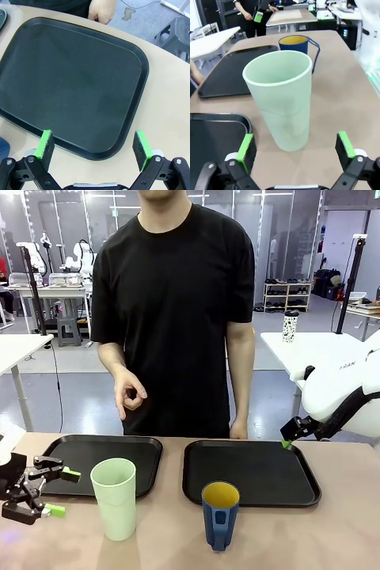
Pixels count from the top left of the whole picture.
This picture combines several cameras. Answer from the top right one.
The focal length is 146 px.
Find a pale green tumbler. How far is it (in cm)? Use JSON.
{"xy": [280, 101], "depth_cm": 16.3}
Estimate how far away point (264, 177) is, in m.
0.220
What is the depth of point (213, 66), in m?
2.735
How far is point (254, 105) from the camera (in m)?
0.364
